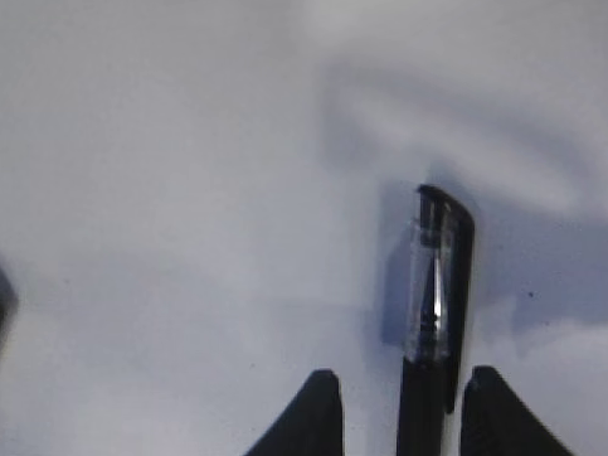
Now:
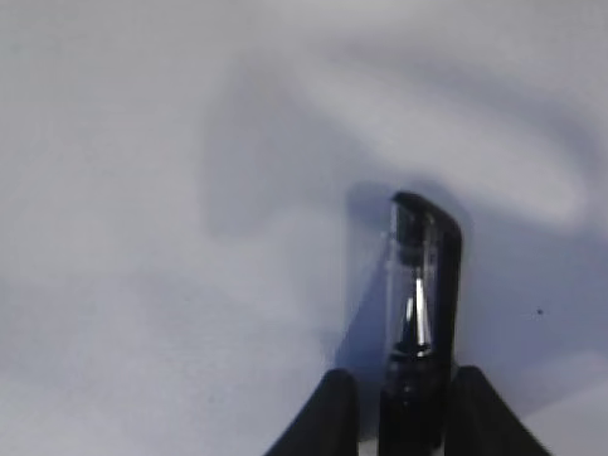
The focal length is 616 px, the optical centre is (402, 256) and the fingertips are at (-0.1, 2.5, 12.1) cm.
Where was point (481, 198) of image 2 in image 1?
[489, 190]
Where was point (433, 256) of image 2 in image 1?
[449, 239]
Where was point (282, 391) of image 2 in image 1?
[313, 357]
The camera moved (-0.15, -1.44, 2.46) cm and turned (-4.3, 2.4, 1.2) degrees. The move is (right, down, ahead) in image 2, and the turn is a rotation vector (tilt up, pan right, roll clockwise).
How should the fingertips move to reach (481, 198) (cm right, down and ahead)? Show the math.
In image 1: (489, 190)
Lens distortion: small
Corrected for the turn = (489, 190) rotated by (4.3, -2.4, -1.2) degrees = (462, 142)
Parallax in y = 142 - 198 = -56 px
Pixels from centre = 142 - 256 = -114 px
Depth = (focal length * move down - pixels from centre * move ahead) / parallax = (616 * (-1.44) - (-114) * 2.46) / (-56) = (-887.04 - (-280.44)) / (-56) = -606.6 / (-56) = 10.8 cm
Right of the camera = (x - centre x) * depth / focal length = (481 - 402) * 10.8 / 616 = 1.4 cm
Down from the camera = (y - centre y) * depth / focal length = (198 - 256) * 10.8 / 616 = -1.0 cm
From the fingertips = (right, down, depth) - fingertips = (1.4, -1.0, 10.8) - (-0.1, 2.5, 12.1) = (1.5, -3.5, -1.3) cm
Would closing now pinch that exact spot? no
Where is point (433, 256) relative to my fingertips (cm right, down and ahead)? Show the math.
In image 1: (449, 239)
Lens distortion: small
Corrected for the turn = (449, 239) rotated by (4.3, -2.4, -1.2) degrees = (422, 192)
Parallax in y = 192 - 256 = -64 px
Pixels from centre = 192 - 256 = -64 px
Depth = (focal length * move down - pixels from centre * move ahead) / parallax = (616 * (-1.44) - (-64) * 2.46) / (-64) = (-887.04 - (-157.44)) / (-64) = -729.6 / (-64) = 11.4 cm
Right of the camera = (x - centre x) * depth / focal length = (433 - 402) * 11.4 / 616 = 0.6 cm
Down from the camera = (y - centre y) * depth / focal length = (256 - 256) * 11.4 / 616 = 0.0 cm
From the fingertips = (right, down, depth) - fingertips = (0.6, 0.0, 11.4) - (-0.1, 2.5, 12.1) = (0.7, -2.5, -0.7) cm
Would closing now pinch that exact spot? no
